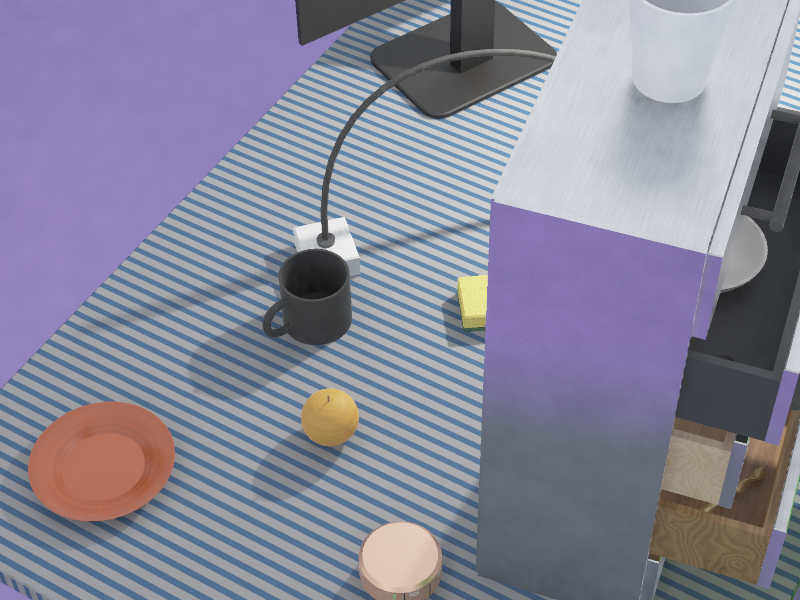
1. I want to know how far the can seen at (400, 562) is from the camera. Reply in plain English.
Roughly 1.57 m from the viewpoint.
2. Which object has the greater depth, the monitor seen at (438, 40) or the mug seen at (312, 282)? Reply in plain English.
The farther one is the monitor.
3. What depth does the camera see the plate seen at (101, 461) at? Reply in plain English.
Its depth is about 1.70 m.
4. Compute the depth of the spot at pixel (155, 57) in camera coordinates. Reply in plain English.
Its depth is about 3.27 m.
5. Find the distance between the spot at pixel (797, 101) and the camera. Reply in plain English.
I'd estimate 2.08 m.
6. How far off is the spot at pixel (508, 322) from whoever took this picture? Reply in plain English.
Approximately 1.29 m.
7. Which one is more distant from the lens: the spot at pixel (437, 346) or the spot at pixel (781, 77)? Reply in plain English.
The spot at pixel (437, 346) is further away.
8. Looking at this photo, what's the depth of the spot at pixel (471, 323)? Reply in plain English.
1.81 m.
